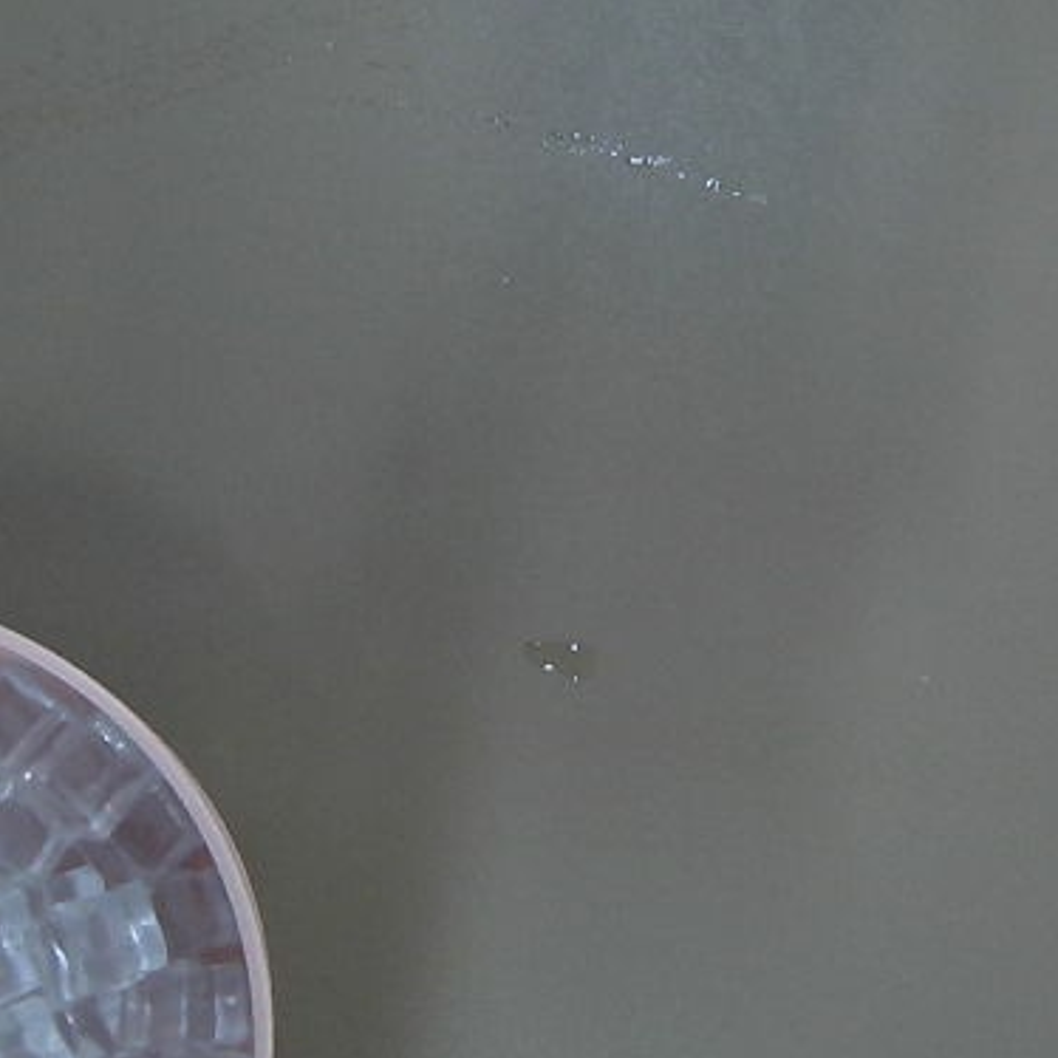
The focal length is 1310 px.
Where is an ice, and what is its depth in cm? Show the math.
Position in the image: (193, 909)
Endpoints: (182, 871), (206, 950)
Size in the image = √((206 - 182)² + (950 - 871)²) = 83 px
Real size ≈ 2.0 cm
Distance = focal length · real size / size in the image = 1310 · 2.0 / 83 = 31.6 cm
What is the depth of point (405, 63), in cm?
39.9
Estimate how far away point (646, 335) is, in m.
0.40
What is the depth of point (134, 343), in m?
0.39
